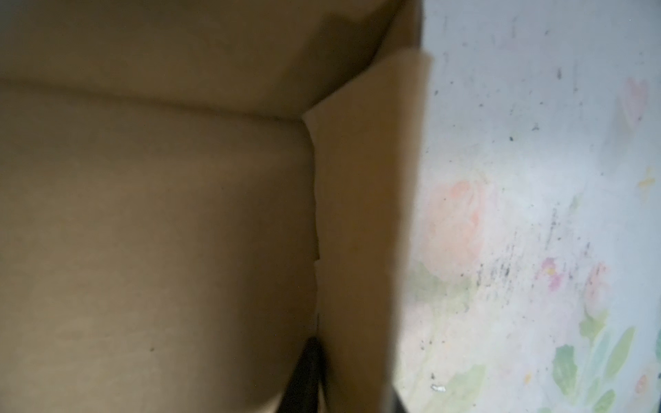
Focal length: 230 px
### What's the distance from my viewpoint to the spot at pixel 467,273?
5.0 inches.

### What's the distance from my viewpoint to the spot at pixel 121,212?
2.8 inches.

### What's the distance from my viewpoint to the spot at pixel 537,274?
5.9 inches.

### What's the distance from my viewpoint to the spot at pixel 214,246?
3.2 inches.

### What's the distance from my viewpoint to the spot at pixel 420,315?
4.7 inches.

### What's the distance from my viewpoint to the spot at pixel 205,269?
3.2 inches.

